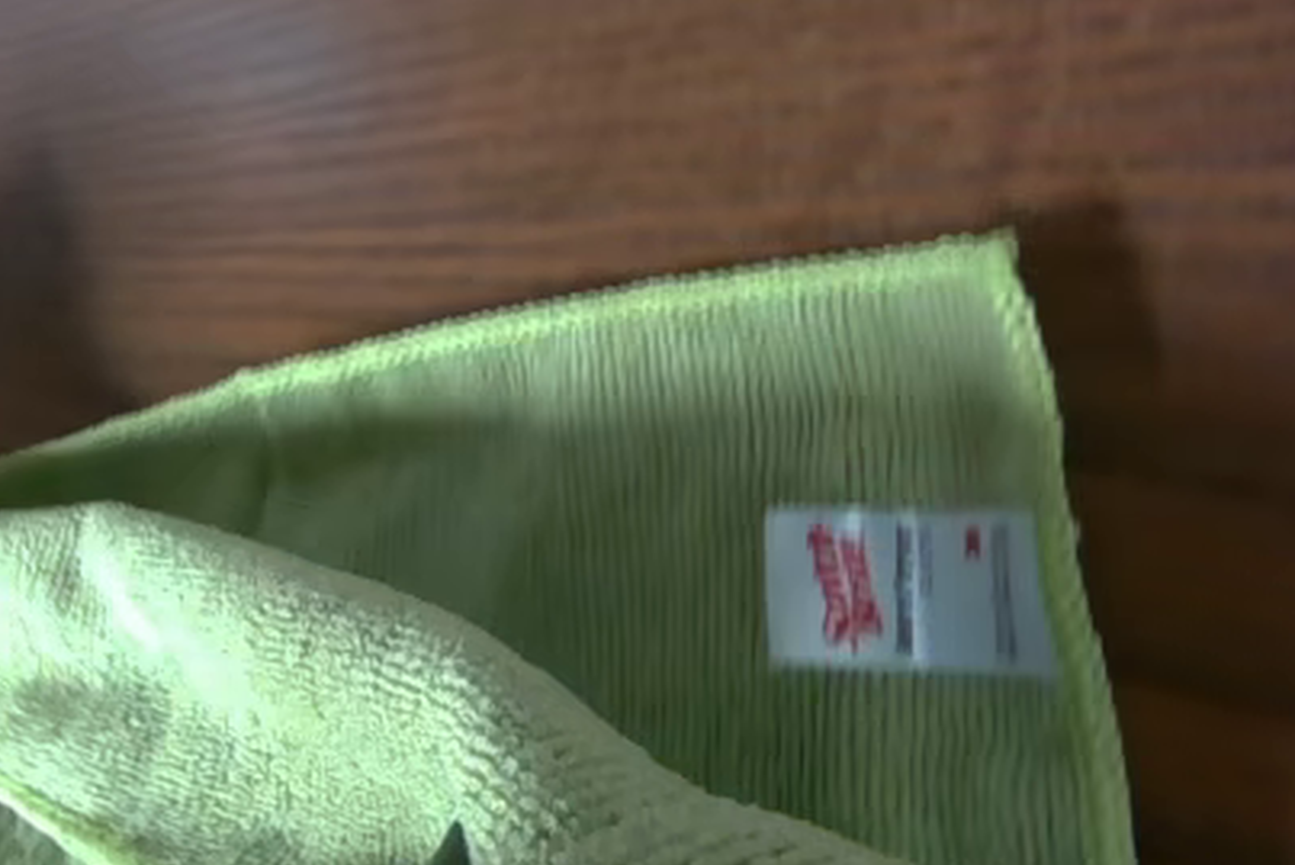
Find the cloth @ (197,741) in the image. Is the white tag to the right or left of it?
right

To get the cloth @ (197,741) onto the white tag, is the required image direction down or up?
up

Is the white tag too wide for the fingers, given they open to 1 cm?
yes

